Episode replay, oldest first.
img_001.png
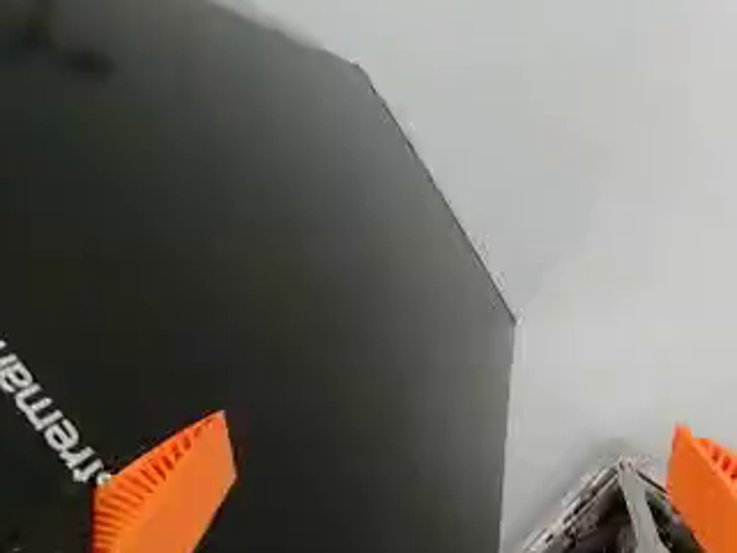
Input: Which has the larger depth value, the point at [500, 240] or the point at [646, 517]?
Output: Comparing the point at [500, 240] with the point at [646, 517], the object at greater depth is the point at [500, 240].
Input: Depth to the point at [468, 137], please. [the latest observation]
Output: Seen from the camera, the point at [468, 137] lies at a depth of 84.9 cm.
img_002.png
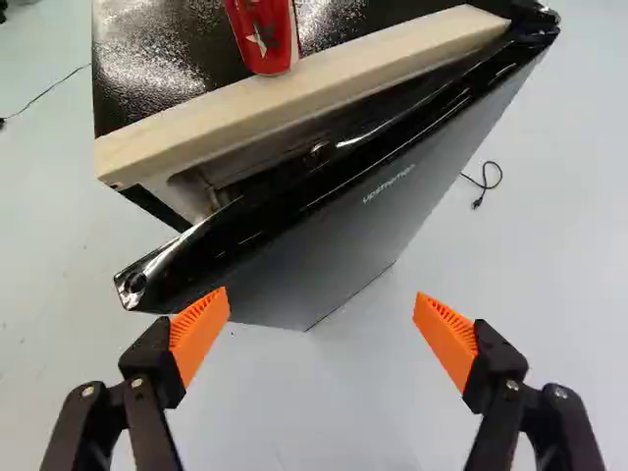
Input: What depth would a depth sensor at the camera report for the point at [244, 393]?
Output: The z-distance from the camera to the point at [244, 393] is 78.7 cm.
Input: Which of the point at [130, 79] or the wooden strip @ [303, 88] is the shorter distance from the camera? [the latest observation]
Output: Between the point at [130, 79] and the wooden strip @ [303, 88], the one that comes first in depth is the wooden strip @ [303, 88].
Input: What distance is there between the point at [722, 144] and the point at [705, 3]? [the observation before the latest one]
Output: The direct distance between the point at [722, 144] and the point at [705, 3] works out to 19.4 cm.
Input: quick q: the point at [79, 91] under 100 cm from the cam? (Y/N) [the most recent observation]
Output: N
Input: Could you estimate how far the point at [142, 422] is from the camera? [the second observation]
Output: The camera is separated from the point at [142, 422] by 8.7 cm.
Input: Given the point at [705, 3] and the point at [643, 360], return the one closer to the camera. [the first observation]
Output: Of the point at [705, 3] and the point at [643, 360], nearest the camera position is the point at [705, 3].
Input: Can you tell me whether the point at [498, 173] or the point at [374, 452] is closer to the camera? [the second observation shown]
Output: Looking at the point at [498, 173] and the point at [374, 452], the camera sits closer to the point at [374, 452].
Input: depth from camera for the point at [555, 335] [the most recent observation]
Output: The camera is separated from the point at [555, 335] by 86.2 cm.
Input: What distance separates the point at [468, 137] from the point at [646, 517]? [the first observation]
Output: The segment joining the point at [468, 137] and the point at [646, 517] has a length of 59.5 cm.
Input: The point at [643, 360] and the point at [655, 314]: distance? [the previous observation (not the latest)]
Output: The point at [655, 314] lies at a distance from the point at [643, 360] of about 7.9 cm.
